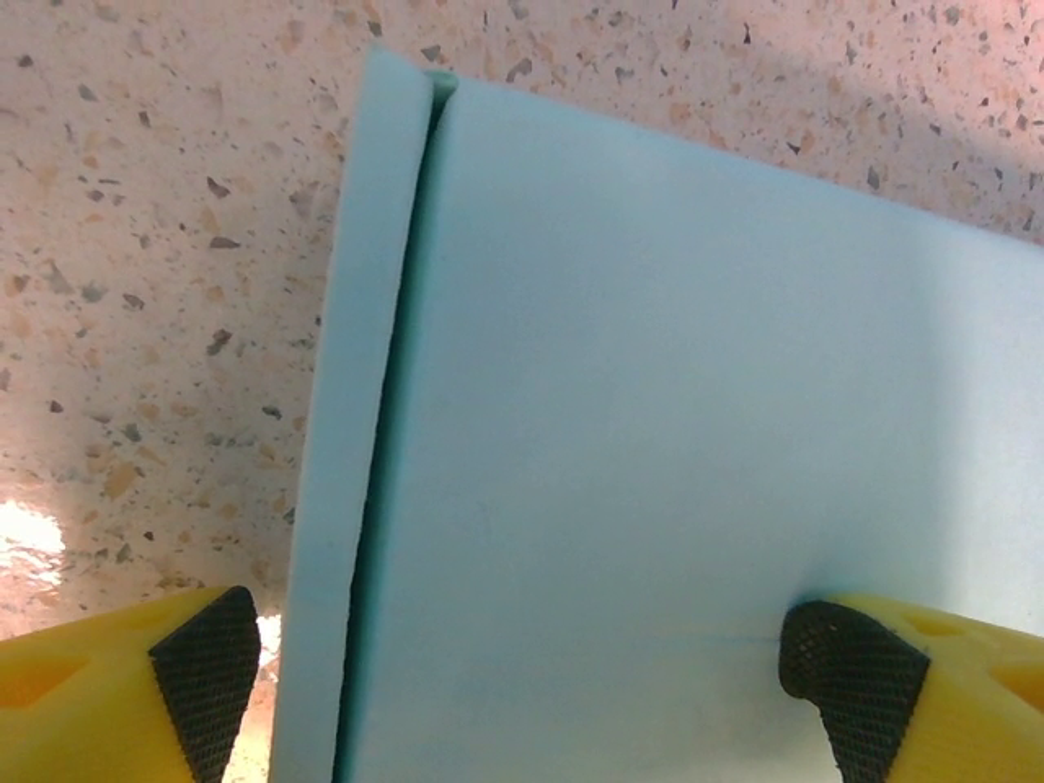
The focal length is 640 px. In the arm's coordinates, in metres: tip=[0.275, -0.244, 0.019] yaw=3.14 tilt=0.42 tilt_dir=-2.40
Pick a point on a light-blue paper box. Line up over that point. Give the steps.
Light-blue paper box: at (653, 457)
Where the gripper would land: (530, 623)
Gap right in the image ≈ 0.012 m
Gap up in the image ≈ 0.028 m
Image right, in the arm's axes = (cos(yaw), sin(yaw)) = (cos(3.14), sin(3.14)) = (-1.000, 0.002)
Image up, in the arm's axes = (-sin(yaw), cos(yaw)) = (-0.002, -1.000)
Move = gap right · image right + gap up · image up = 0.012 · (-1.000, 0.002) + 0.028 · (-0.002, -1.000) = (-0.012, -0.028) m
Goal = tip + move = (0.275, -0.244) + (-0.012, -0.028) = (0.263, -0.272) m
Length of the move = √((-0.012)² + (-0.028)²) = 0.030 m
Lined up before moving (within 0.02 m)? 0.030 ≥ 0.02, so no
